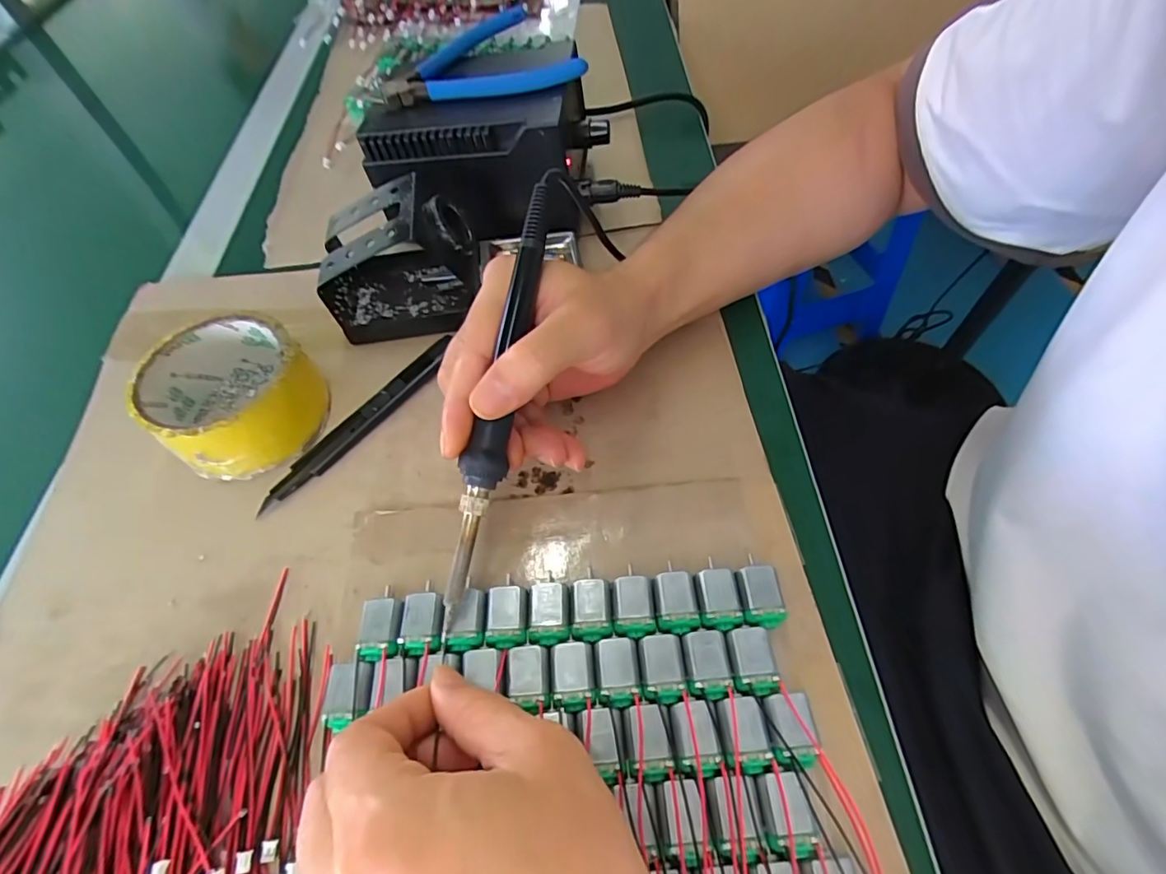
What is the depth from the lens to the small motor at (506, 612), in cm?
24.9
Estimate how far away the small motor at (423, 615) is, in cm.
24.9
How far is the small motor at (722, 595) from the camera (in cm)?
24.9
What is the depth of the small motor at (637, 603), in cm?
24.9
